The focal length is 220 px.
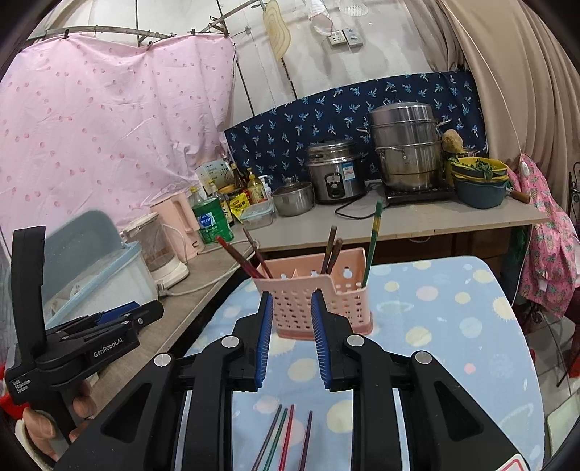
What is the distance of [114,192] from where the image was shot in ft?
1.959

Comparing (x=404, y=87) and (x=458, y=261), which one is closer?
(x=458, y=261)

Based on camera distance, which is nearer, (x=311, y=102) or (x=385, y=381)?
(x=385, y=381)

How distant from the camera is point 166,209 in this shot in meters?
0.682

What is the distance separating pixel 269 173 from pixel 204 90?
636 mm

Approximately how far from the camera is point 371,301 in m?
0.431

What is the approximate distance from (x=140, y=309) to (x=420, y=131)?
834 mm

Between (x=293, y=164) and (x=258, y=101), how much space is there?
0.461m

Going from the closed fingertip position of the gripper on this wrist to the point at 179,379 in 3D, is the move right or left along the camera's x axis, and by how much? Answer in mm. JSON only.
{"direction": "left", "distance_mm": 41}

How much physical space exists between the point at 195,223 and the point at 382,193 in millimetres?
774

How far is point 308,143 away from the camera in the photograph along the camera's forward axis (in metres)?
1.098

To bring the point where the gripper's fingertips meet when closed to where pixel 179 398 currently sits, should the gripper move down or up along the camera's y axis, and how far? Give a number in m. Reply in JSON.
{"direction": "down", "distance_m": 0.019}

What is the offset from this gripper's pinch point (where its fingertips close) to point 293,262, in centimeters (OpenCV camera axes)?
(0.2, -0.4, 26.7)

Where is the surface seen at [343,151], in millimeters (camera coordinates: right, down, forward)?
(208, -369, 839)

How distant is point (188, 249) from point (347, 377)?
2.605 feet

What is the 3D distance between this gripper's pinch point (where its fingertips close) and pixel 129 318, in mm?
128

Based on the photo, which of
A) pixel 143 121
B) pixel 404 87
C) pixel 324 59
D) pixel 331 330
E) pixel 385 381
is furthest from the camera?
pixel 324 59

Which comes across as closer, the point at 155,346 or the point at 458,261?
the point at 155,346

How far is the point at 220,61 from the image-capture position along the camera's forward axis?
0.942m

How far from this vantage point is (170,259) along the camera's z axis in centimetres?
65.1

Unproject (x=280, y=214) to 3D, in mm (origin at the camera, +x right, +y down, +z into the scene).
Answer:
(-52, -134, 1025)

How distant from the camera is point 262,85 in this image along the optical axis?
3.550ft

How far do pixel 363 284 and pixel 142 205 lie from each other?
0.825m

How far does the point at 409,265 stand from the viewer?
489 mm

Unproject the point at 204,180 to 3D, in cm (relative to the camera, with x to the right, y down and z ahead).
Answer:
(-46.2, -33.6, 110.8)

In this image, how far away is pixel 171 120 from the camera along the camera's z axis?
0.862 m

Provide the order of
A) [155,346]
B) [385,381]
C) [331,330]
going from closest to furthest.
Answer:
1. [385,381]
2. [331,330]
3. [155,346]
